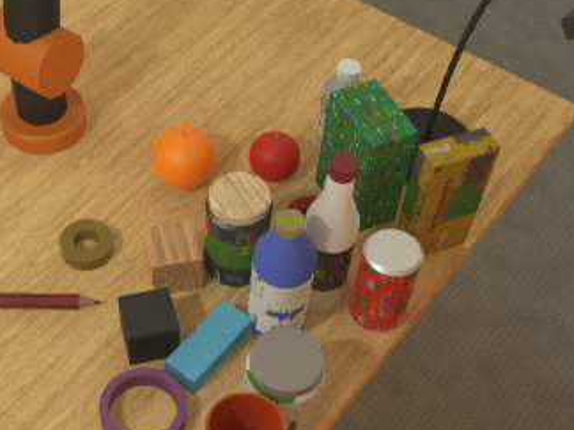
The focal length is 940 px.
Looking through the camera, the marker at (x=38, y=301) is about one hundred nine centimetres away.
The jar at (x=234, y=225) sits one hundred six centimetres from the camera.
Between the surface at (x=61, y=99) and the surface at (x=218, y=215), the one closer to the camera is the surface at (x=218, y=215).
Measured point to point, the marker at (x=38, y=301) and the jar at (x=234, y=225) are twenty-five centimetres apart.
